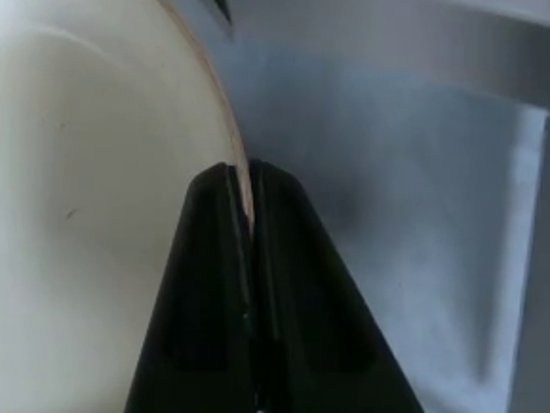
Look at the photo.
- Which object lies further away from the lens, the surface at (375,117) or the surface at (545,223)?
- the surface at (375,117)
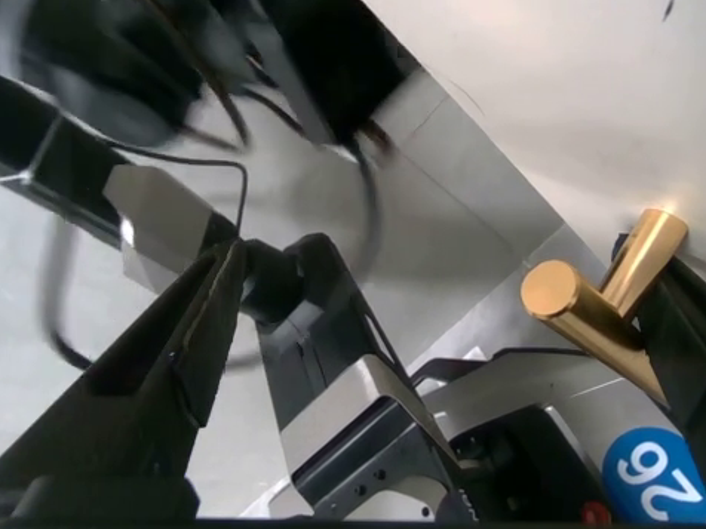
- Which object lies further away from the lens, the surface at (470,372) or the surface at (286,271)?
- the surface at (470,372)
